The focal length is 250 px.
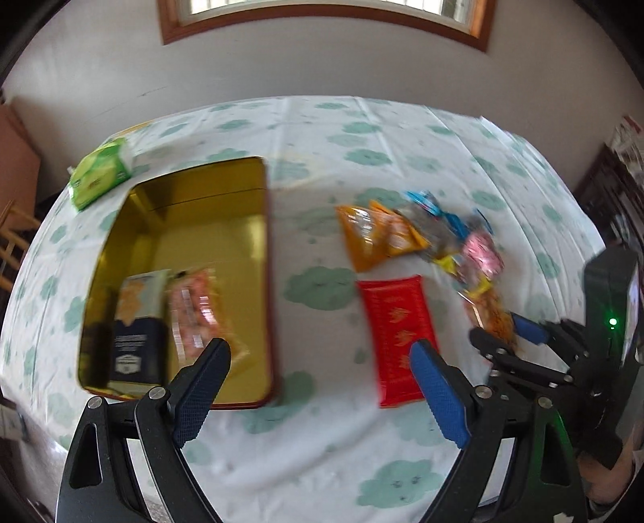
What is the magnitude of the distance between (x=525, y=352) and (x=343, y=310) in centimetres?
20.2

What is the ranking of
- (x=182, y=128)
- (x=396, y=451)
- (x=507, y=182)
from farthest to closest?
(x=182, y=128) > (x=507, y=182) > (x=396, y=451)

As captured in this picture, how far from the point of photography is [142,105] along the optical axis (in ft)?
2.747

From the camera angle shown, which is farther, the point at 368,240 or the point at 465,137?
the point at 465,137

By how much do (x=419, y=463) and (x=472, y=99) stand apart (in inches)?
58.63

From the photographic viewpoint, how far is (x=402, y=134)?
1.219 ft

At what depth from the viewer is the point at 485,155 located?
14.63 inches

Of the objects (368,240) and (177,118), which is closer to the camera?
(368,240)

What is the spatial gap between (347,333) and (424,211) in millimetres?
145

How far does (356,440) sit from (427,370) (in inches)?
4.15

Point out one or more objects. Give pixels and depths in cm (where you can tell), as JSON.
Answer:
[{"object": "clear packet", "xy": [197, 310]}, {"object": "gold tin", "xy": [250, 241], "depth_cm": 24.2}, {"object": "dark blue box", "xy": [139, 330], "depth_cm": 17.1}]

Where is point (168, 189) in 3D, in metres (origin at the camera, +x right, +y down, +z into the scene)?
(-0.183, -0.101, 0.245)

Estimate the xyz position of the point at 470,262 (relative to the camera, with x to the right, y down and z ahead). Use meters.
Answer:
(0.145, -0.011, 0.209)

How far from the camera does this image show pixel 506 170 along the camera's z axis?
0.352 m

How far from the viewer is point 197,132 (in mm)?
378

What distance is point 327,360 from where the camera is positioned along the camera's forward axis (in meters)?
0.186

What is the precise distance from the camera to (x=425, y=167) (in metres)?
0.322

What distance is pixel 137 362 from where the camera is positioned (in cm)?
15.6
